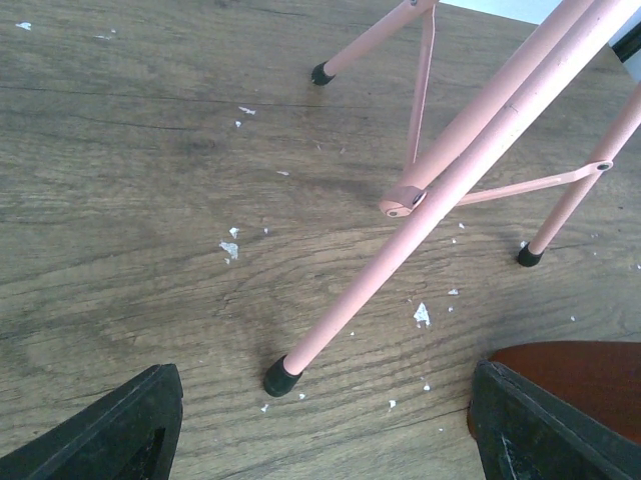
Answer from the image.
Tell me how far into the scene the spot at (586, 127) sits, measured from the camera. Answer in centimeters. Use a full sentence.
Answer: Seen from the camera, the spot at (586, 127) lies at a depth of 56.5 centimetres.
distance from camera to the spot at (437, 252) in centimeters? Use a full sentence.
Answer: From the lens, the spot at (437, 252) is about 36.2 centimetres away.
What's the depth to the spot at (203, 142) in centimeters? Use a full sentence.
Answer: Judging by eye, the spot at (203, 142) is 32.4 centimetres from the camera.
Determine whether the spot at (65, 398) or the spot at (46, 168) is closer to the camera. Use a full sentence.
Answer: Of the spot at (65, 398) and the spot at (46, 168), the camera is closer to the spot at (65, 398).
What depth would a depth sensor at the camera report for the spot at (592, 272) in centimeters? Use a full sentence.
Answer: The estimated depth of the spot at (592, 272) from the camera is 42.7 centimetres.
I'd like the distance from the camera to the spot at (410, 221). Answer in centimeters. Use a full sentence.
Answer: Seen from the camera, the spot at (410, 221) lies at a depth of 18.3 centimetres.
